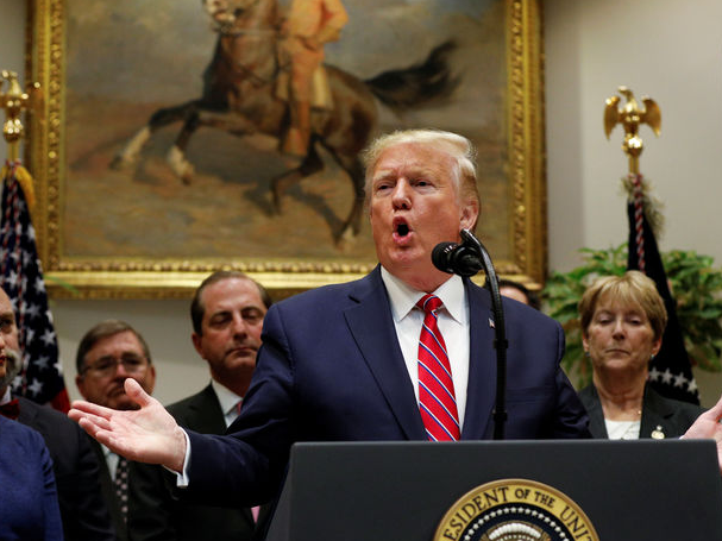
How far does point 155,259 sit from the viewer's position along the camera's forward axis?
6624 millimetres

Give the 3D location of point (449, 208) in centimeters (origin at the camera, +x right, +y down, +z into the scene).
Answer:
(20, -14, 264)

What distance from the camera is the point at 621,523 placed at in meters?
1.83

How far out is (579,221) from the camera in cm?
697

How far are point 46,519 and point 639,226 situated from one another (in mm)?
3496

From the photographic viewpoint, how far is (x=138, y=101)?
6.73m

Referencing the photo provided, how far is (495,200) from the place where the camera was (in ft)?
23.0

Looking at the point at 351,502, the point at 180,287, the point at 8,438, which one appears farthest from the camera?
the point at 180,287

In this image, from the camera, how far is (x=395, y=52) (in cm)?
700

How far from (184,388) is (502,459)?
4.94 m

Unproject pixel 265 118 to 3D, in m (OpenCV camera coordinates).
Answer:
(-0.55, -0.87, 6.83)

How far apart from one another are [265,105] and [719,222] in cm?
268

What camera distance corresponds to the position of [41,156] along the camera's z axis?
21.6 ft

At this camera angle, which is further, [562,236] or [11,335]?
[562,236]

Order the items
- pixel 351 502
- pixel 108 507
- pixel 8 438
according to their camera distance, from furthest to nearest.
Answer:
1. pixel 108 507
2. pixel 8 438
3. pixel 351 502

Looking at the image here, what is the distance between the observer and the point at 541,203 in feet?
23.0

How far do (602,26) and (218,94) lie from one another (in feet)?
7.61

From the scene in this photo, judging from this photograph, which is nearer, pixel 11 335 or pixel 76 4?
pixel 11 335

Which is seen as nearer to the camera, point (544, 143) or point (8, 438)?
point (8, 438)

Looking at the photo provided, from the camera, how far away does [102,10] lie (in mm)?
6748

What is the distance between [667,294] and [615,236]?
110 centimetres

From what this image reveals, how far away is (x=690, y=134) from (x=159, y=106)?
9.99ft

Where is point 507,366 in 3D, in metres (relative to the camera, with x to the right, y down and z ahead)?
(0.30, 0.20, 2.48)
